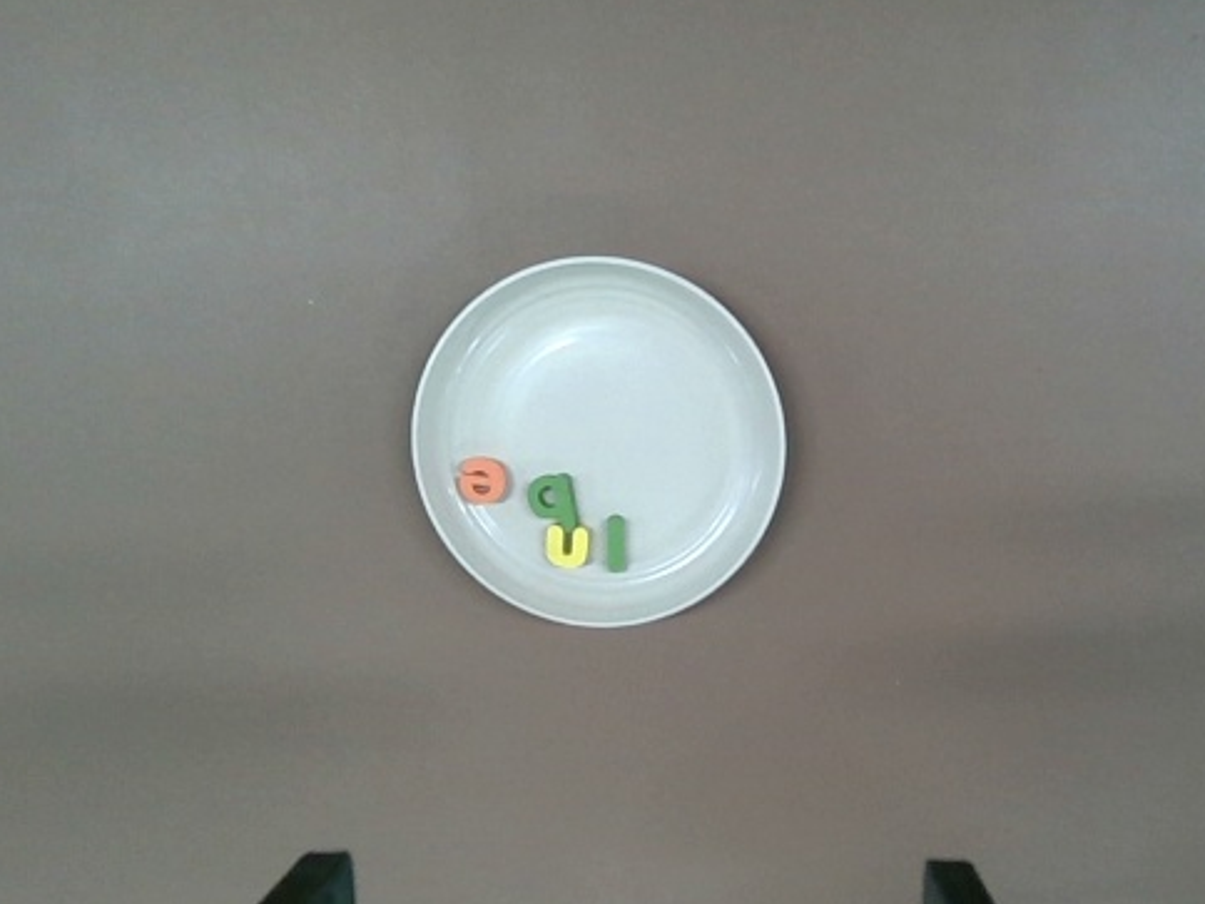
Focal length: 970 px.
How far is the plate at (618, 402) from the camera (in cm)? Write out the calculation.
Real size ≈ 19.8 cm
Opposite edges: (414, 442), (785, 442)
Size in the image = 785 - 414 = 371 px
Distance from the camera = focal length * real size / size in the image = 970 * 19.8 / 371 = 51.8 cm
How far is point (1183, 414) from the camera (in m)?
0.530
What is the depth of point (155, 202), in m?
0.510
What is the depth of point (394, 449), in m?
0.540
